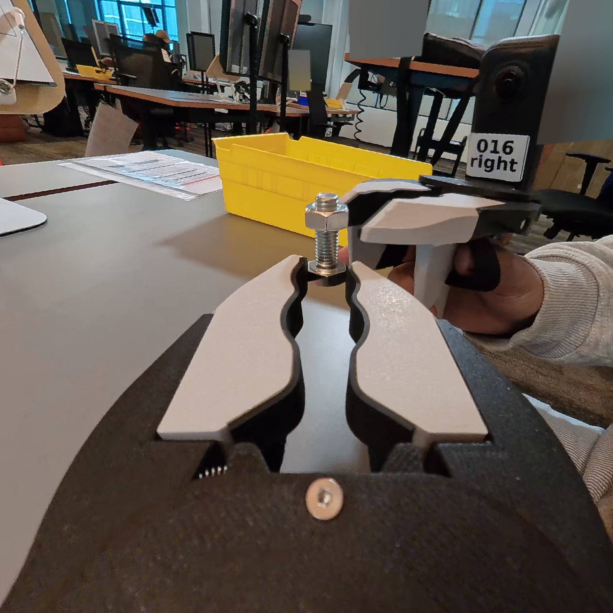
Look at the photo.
pixel 299,120 camera range (mm): 3771
viewer distance to the yellow bin at 280,179 (mm): 405
Euclidean distance the steel nut at 326,222 to pixel 299,120 (mm): 4328
camera depth of pixel 501,476 (mm): 56
